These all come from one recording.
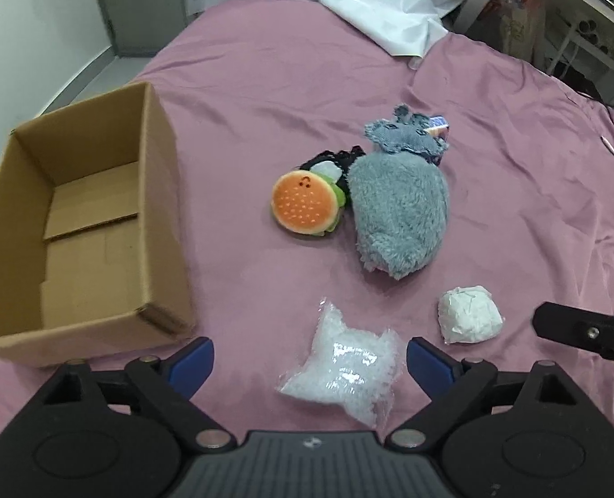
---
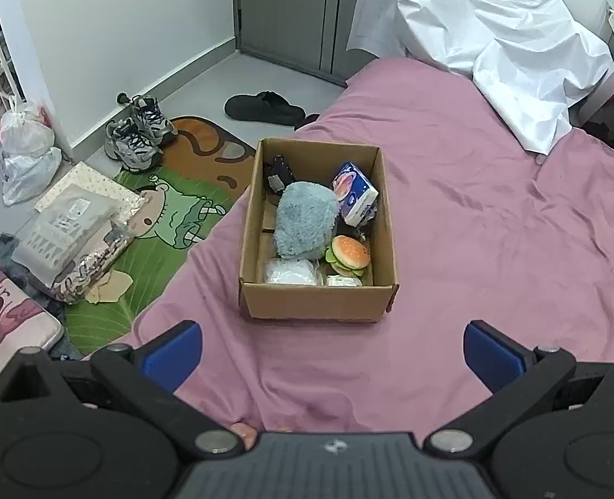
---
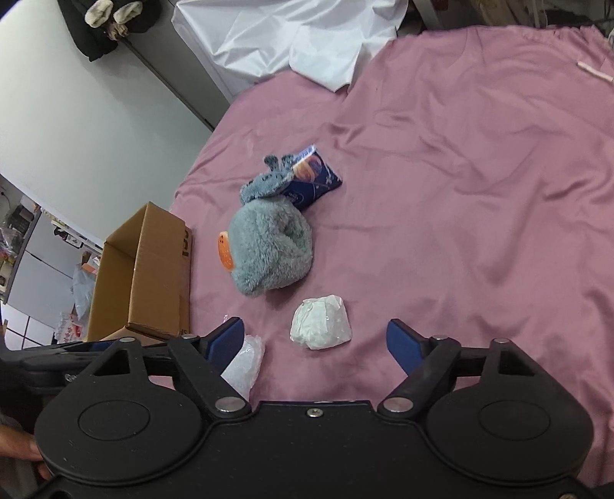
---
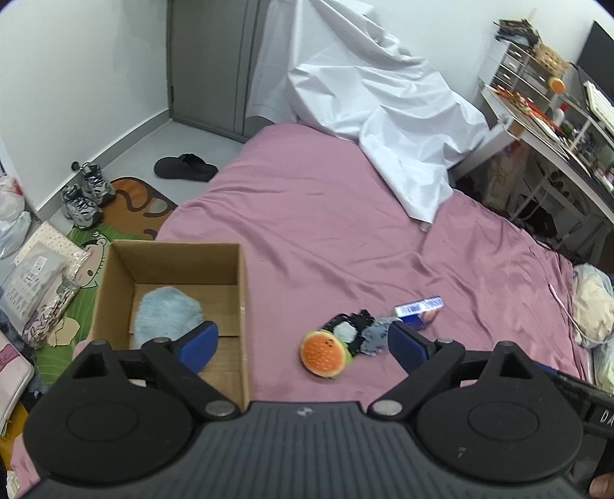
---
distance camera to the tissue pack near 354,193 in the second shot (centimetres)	47.5
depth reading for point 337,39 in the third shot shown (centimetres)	53.4
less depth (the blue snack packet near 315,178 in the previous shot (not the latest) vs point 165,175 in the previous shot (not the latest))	blue snack packet near 315,178 in the previous shot (not the latest)
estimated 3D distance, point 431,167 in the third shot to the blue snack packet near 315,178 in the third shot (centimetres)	12.2
